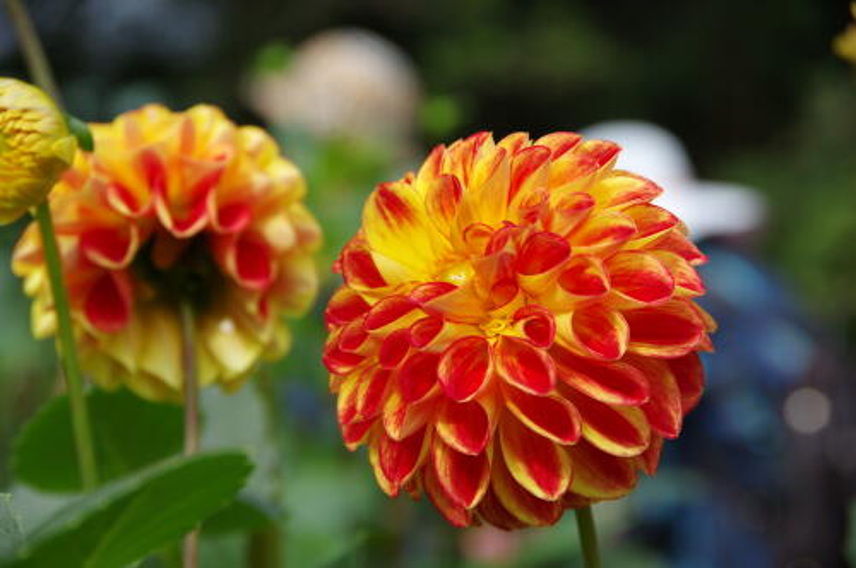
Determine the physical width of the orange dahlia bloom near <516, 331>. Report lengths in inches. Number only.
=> 3.8
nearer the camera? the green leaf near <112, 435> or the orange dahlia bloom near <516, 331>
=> orange dahlia bloom
